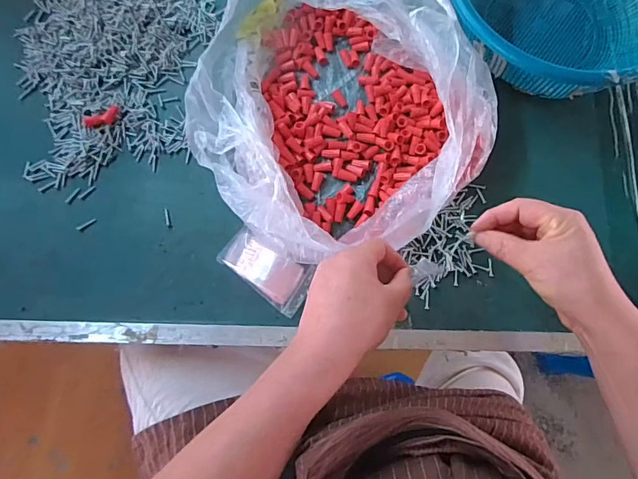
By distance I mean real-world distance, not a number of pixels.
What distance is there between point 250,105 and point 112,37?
22.4 cm

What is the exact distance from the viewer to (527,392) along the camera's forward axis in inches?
45.63

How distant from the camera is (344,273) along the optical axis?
337 millimetres

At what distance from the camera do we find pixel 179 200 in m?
0.510

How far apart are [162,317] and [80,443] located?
98.8 centimetres

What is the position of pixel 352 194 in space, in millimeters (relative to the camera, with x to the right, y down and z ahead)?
(40, -54, 497)

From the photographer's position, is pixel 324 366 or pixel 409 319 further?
pixel 409 319

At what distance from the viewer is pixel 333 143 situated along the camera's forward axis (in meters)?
0.505

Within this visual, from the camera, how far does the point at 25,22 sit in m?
0.562

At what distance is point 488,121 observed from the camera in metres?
0.448

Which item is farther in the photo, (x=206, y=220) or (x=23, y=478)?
(x=23, y=478)

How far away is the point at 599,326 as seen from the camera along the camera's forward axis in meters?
0.309

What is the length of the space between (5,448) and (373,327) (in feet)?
4.077

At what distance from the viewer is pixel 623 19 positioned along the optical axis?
489mm

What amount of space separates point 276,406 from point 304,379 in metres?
0.024

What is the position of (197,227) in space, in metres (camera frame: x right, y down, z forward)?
(-0.134, -0.017, 0.501)

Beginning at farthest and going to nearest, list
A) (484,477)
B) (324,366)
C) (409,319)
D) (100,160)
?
(100,160) > (409,319) > (484,477) > (324,366)

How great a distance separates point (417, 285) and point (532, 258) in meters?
0.160

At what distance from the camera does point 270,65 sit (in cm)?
52.9

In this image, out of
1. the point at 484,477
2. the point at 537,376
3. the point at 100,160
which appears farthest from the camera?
the point at 537,376

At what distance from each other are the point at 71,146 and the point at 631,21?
2.296ft

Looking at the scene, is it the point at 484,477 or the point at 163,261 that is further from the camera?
the point at 163,261

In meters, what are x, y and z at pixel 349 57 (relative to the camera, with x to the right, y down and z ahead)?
(0.039, -0.233, 0.527)
